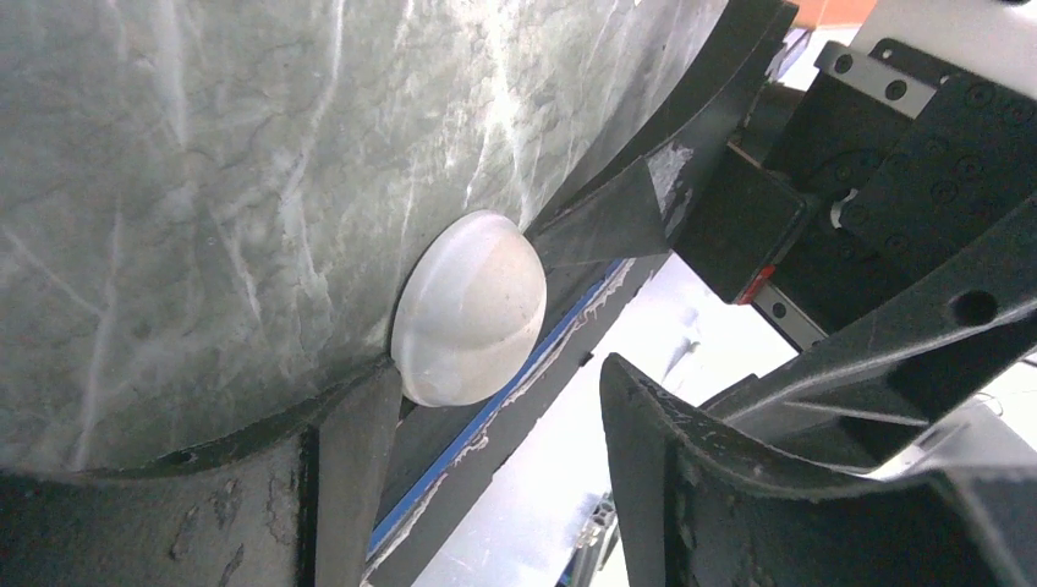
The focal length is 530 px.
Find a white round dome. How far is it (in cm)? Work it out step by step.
Pixel: (473, 302)
Endpoints: (425, 405), (514, 225)
Size in the image = √((514 − 425)² + (405 − 225)²) = 201 px
Real size ≈ 6.1 cm
Distance = focal length × real size / size in the image = 530 × 6.1 / 201 = 16.1 cm
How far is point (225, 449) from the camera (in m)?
0.079
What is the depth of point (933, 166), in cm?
14.6
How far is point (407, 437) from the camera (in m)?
0.174
